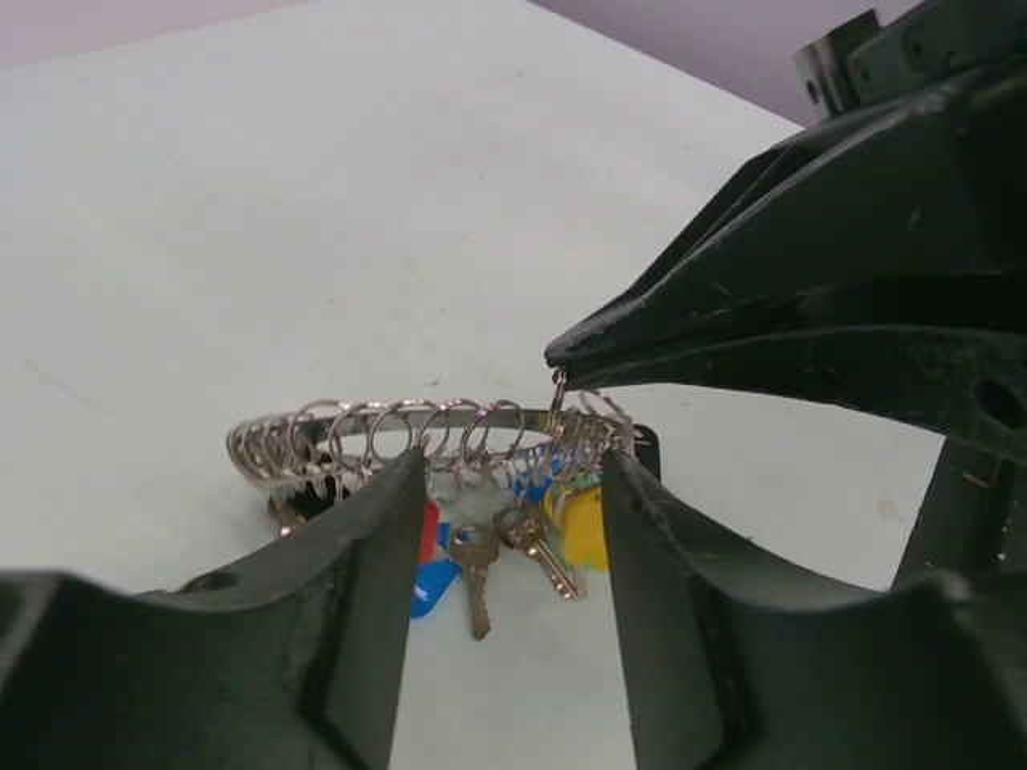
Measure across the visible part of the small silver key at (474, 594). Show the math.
True size ≈ 4.8 cm
Opposite edges: (474, 525), (474, 636)
Apparent size = 636 - 525 = 111 px
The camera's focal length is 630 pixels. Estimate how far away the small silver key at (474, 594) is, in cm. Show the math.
Depth = focal length · true size / apparent size = 630 · 4.8 / 111 = 27.2 cm
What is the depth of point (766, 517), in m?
0.33
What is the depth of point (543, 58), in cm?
66.3
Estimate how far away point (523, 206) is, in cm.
47.8
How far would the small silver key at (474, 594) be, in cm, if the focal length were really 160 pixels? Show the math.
Depth = focal length · true size / apparent size = 160 · 4.8 / 111 = 6.9 cm
